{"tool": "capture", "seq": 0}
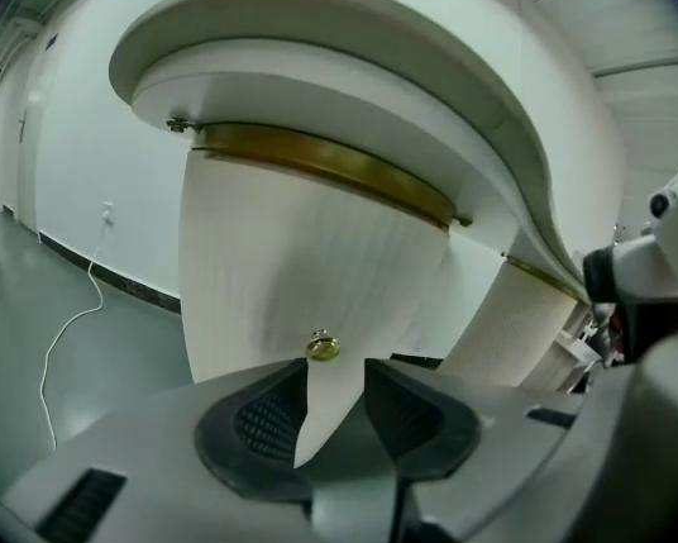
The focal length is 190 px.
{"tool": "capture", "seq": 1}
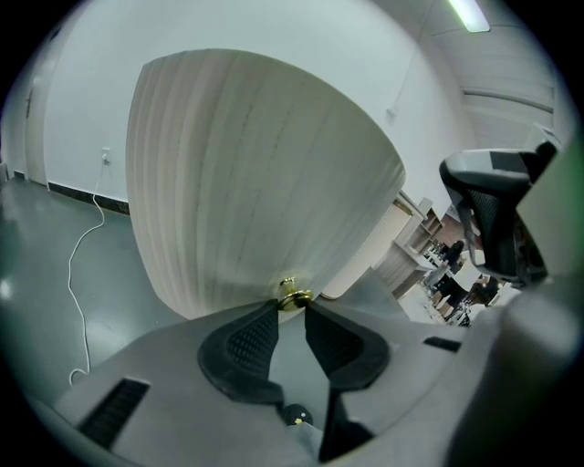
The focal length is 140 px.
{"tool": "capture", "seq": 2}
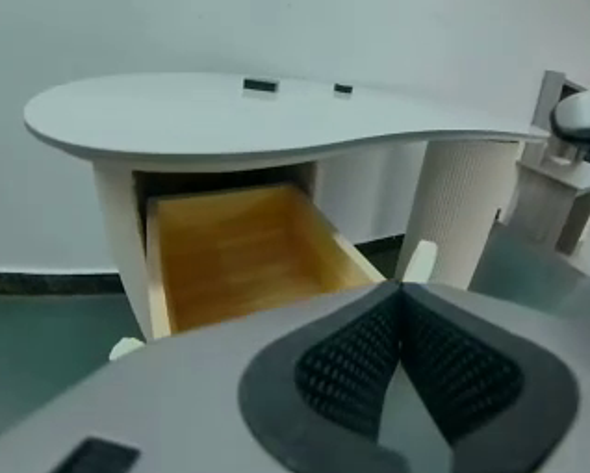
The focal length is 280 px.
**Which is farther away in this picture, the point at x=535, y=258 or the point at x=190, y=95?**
the point at x=535, y=258

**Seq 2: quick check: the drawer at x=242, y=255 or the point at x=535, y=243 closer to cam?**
The drawer at x=242, y=255.

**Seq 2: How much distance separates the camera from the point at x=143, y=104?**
Estimated at 14.2 inches.

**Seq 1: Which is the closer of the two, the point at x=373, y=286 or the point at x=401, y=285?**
Closer: the point at x=373, y=286

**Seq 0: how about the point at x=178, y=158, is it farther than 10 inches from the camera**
Yes.

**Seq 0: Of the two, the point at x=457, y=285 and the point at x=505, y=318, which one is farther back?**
Looks like the point at x=457, y=285.

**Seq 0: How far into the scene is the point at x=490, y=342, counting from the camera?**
I'd estimate 20.0 inches.

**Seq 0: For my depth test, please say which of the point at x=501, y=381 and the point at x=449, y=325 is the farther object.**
Farther: the point at x=449, y=325

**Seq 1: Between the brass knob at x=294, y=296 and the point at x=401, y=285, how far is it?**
The distance is about 83.0 inches.

